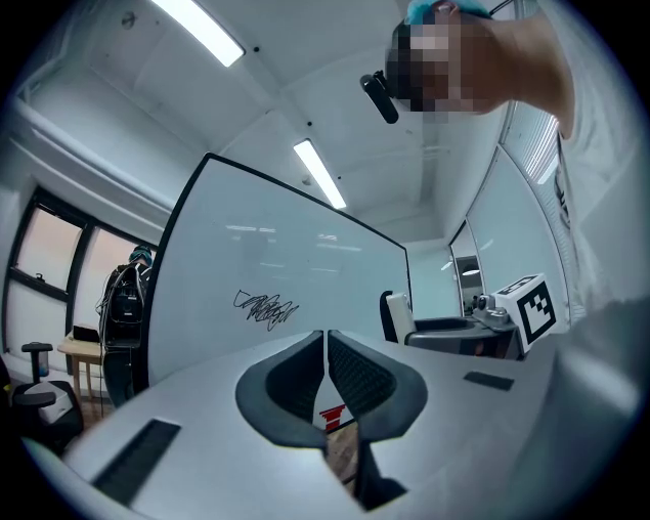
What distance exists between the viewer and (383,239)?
85.5 cm

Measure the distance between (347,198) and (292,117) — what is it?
1.78 meters

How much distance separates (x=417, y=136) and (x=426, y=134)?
0.632 ft

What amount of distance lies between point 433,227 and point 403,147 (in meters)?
1.63

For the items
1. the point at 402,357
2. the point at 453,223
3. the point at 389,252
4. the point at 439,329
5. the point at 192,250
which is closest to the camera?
the point at 402,357

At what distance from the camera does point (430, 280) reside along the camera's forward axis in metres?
2.29

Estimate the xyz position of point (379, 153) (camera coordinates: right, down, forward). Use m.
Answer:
(0.812, -1.606, 1.970)

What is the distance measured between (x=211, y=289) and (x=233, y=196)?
27.7cm

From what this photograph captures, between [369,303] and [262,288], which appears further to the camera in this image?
[369,303]

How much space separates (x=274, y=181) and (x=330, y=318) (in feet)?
1.72

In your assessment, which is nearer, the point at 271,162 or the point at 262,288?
the point at 262,288

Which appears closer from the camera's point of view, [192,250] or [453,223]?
[192,250]

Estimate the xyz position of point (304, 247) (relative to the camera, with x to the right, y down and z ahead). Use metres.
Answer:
(-0.070, -0.044, 0.521)

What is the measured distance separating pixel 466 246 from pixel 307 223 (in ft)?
9.77

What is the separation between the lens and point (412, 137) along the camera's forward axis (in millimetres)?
1648

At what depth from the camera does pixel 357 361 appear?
75 millimetres

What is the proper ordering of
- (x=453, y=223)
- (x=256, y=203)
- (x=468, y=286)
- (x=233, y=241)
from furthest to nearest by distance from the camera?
(x=468, y=286) → (x=453, y=223) → (x=256, y=203) → (x=233, y=241)

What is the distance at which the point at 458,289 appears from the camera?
6.636 feet

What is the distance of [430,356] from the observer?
62 millimetres

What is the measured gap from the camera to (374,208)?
320.7 cm

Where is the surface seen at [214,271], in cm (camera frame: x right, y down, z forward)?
(-27.7, 3.0, 33.9)

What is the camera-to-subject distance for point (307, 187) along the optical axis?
8.233ft

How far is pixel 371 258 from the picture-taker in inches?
28.98
